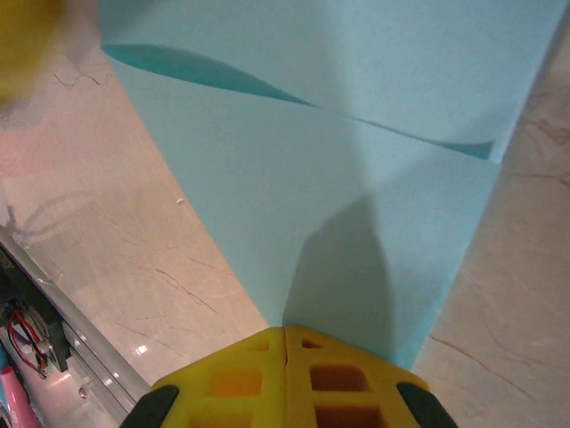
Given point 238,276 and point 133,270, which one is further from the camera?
point 133,270

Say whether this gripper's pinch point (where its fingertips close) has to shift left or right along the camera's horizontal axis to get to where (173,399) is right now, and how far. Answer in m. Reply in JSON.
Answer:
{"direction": "left", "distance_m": 0.020}

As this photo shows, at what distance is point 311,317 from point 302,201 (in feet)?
0.099

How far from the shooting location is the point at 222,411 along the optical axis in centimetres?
5.8

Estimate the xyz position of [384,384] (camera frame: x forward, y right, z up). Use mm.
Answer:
(63, 19, -30)

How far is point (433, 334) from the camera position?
6.5 centimetres

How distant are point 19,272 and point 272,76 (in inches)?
13.10

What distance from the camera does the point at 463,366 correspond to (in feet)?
0.210

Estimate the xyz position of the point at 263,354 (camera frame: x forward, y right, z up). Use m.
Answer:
(0.075, -0.004, -0.030)

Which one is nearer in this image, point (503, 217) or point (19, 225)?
point (503, 217)

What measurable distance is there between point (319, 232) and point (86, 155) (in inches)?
4.17

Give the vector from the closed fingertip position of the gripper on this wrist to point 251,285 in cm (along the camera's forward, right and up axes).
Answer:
(0.3, -1.0, 1.6)

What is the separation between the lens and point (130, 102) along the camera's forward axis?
103mm

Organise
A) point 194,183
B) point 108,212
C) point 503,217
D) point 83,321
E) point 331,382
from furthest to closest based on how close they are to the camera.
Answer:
1. point 83,321
2. point 108,212
3. point 194,183
4. point 331,382
5. point 503,217

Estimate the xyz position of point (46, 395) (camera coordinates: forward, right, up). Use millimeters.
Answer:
(483, -327, -251)

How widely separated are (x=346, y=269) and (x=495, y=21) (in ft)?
0.159

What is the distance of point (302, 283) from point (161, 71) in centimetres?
6.3

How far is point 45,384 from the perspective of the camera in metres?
0.455

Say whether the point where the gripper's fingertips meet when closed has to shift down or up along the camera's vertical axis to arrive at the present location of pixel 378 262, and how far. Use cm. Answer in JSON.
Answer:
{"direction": "up", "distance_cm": 2.6}

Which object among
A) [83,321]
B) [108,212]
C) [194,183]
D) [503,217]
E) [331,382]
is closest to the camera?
[503,217]

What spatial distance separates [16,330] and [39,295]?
7.7cm

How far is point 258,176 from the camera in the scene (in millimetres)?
80

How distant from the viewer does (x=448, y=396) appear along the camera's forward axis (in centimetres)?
6.8

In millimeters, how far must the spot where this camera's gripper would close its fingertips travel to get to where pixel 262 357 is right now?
20

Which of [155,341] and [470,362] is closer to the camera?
[470,362]

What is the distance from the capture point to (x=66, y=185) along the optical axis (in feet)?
0.524

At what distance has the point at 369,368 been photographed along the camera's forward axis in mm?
68
